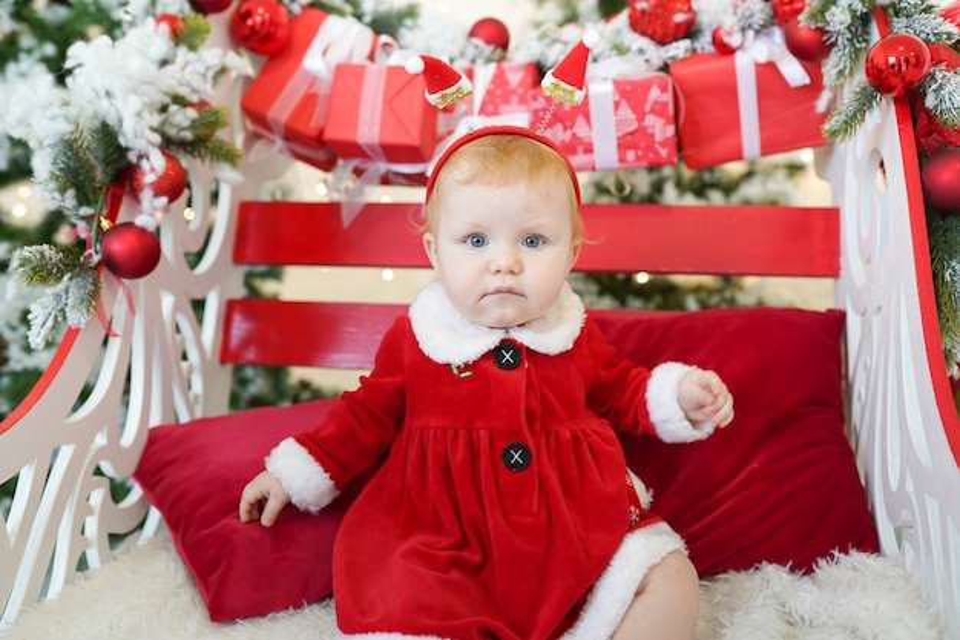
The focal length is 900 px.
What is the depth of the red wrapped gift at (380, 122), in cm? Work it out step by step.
Edge pixels: (326, 117), (437, 117)
Physical size: about 18.4 cm
Size in the image = 437 - 326 = 111 px
Distance = focal length * physical size / size in the image = 900 * 18.4 / 111 = 149.2 cm
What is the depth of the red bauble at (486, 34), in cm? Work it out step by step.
Edge pixels: (471, 27), (509, 41)
Physical size: about 7.2 cm
Size in the image = sqrt((509 - 471)^2 + (41 - 27)^2) = 40 px
Distance = focal length * physical size / size in the image = 900 * 7.2 / 40 = 162.0 cm
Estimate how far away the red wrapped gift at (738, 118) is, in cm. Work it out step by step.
Edge pixels: (676, 116), (826, 116)
Physical size: about 24.4 cm
Size in the image = 826 - 676 = 150 px
Distance = focal length * physical size / size in the image = 900 * 24.4 / 150 = 146.4 cm
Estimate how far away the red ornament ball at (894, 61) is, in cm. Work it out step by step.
Edge pixels: (864, 64), (932, 64)
Physical size: about 8.3 cm
Size in the image = 932 - 864 = 68 px
Distance = focal length * physical size / size in the image = 900 * 8.3 / 68 = 109.9 cm
